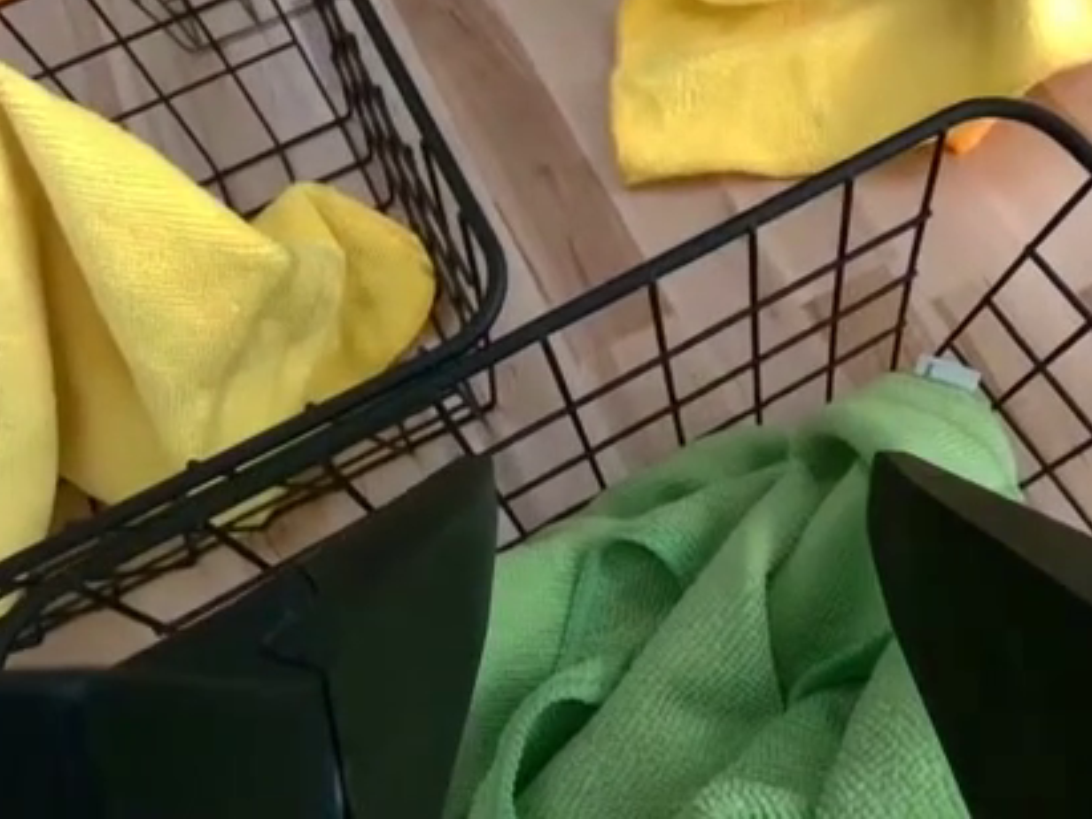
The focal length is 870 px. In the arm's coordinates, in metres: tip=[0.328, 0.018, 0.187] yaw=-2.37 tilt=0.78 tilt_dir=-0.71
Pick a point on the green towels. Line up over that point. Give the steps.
Green towels: pixel (731, 607)
Where the gripper would land: (701, 600)
Offset right in the picture: about 0.007 m
Offset up in the picture: about -0.001 m
Picture right, in the arm's axes = (cos(yaw), sin(yaw)) = (cos(-2.37), sin(-2.37)) = (-0.717, -0.697)
Picture up, in the arm's axes = (-sin(yaw), cos(yaw)) = (0.697, -0.717)
Move = offset right * picture right + offset up * picture up = 0.007 * (-0.717, -0.697) + (-0.001) * (0.697, -0.717) = (-0.006, -0.004) m
New position = tip + move = (0.328, 0.018) + (-0.006, -0.004) = (0.322, 0.014) m
Length of the move = sqrt((-0.006)^2 + (-0.004)^2) = 0.007 m
Lined up already (within 0.02 m)? 0.007 < 0.02, so yes
